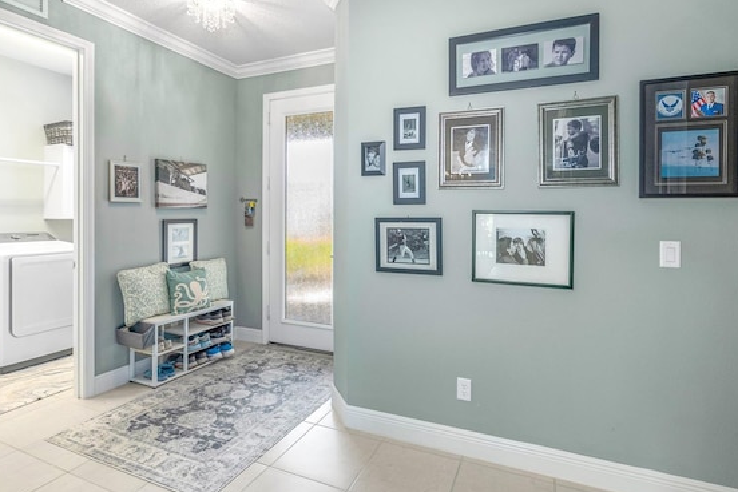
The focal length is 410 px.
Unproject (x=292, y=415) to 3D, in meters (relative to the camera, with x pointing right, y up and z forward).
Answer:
(-0.48, -1.06, 2.58)

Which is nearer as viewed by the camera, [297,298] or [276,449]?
[276,449]

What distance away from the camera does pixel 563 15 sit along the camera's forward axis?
1883 mm

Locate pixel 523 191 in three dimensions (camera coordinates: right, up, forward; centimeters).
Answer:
(76, 27, 198)

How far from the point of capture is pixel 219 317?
3531mm

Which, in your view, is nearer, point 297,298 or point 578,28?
point 578,28

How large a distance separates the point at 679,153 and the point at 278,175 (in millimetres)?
3032

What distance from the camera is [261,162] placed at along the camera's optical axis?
3887 millimetres

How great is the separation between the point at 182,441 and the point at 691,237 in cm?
271

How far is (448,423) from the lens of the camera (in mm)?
2198

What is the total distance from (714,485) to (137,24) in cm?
432

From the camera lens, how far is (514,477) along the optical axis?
1982mm

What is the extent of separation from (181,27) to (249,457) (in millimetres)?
3050

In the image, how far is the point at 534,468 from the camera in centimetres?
202

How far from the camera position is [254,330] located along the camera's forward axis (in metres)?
4.00

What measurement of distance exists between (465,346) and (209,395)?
6.00 ft

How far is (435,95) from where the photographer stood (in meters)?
2.14

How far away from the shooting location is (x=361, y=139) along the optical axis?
2.32m

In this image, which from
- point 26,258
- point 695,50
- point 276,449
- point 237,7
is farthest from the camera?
point 26,258

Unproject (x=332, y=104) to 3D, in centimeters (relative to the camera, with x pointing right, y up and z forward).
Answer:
(-32, 125, 355)

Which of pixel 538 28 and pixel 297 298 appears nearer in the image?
pixel 538 28

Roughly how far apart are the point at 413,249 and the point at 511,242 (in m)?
0.51

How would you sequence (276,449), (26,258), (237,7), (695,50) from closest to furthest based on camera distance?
(695,50) → (276,449) → (237,7) → (26,258)
